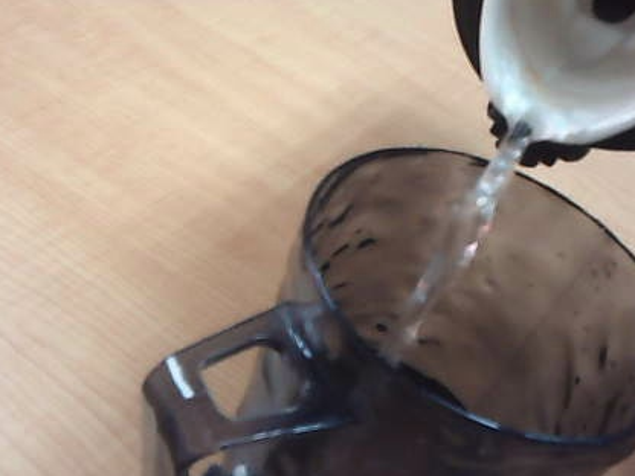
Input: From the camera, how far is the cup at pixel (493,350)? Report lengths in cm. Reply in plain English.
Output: About 18.7 centimetres from the camera.
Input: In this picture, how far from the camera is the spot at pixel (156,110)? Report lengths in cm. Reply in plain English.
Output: 30.4 centimetres or so.
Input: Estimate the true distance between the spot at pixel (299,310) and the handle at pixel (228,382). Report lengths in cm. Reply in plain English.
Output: roughly 9.1 centimetres
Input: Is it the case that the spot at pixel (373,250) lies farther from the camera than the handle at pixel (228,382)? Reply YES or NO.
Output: NO
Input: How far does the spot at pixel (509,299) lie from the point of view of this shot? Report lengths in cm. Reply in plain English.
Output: The camera is 17.6 centimetres from the spot at pixel (509,299).
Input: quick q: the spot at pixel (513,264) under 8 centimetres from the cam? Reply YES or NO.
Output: NO
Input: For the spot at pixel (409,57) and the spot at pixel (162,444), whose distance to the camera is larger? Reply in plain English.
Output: I think the spot at pixel (409,57).
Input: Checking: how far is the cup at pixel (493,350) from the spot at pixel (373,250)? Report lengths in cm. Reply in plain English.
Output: Approximately 4.2 centimetres.
